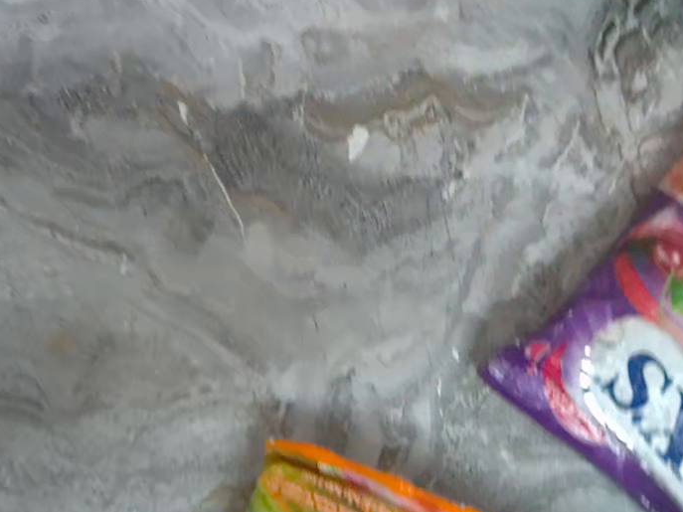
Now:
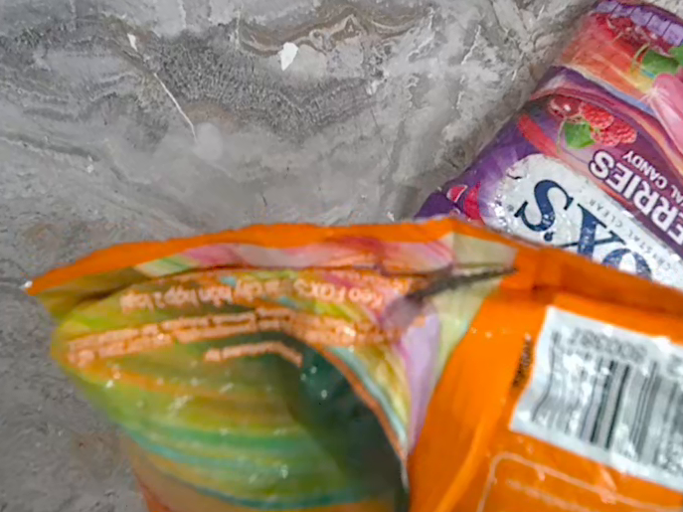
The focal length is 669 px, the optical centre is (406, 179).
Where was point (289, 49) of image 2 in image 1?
[359, 134]
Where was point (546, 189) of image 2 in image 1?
[642, 364]
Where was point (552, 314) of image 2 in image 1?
moved
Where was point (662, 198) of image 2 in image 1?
out of view
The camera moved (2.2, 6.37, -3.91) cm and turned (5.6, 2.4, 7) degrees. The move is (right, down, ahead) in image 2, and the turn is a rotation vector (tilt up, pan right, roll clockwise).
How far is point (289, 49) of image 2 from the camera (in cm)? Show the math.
In image 1: (359, 134)
Lens distortion: small, but non-square pixels can throw off triangulation
Estimated depth: about 28.5 cm
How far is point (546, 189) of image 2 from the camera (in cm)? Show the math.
In image 1: (642, 364)
Lens distortion: small, but non-square pixels can throw off triangulation
Estimated depth: about 25.2 cm
